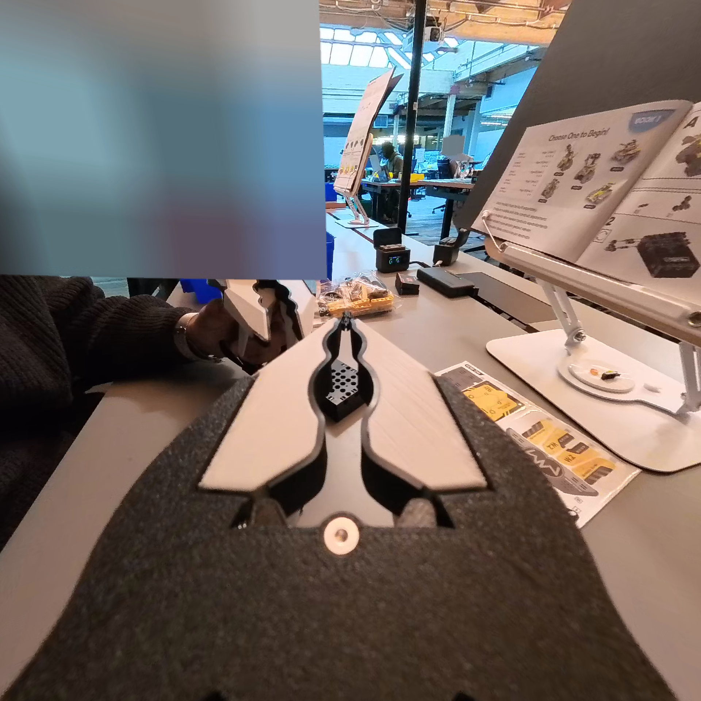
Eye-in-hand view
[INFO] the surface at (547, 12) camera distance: 472.5 cm.
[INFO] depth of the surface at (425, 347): 42.4 cm.
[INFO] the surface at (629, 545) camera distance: 20.3 cm.
